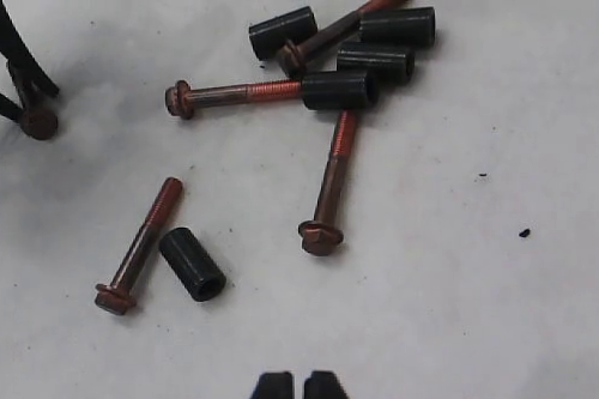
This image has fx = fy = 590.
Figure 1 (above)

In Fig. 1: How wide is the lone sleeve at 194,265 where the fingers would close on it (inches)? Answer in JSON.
{"estimate_in": 0.7}
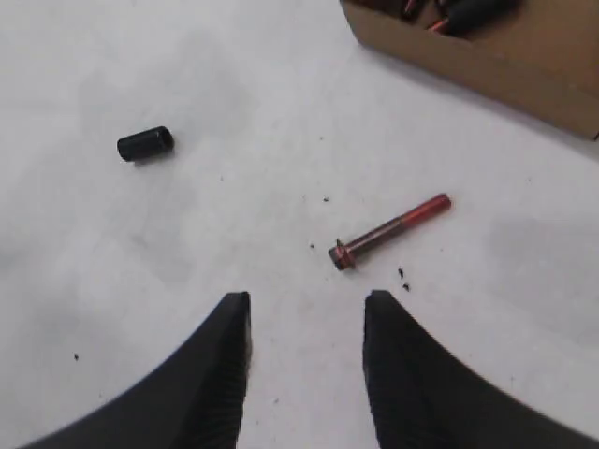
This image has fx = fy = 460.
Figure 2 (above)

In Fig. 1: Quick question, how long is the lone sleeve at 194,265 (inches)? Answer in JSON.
{"estimate_in": 1.5}
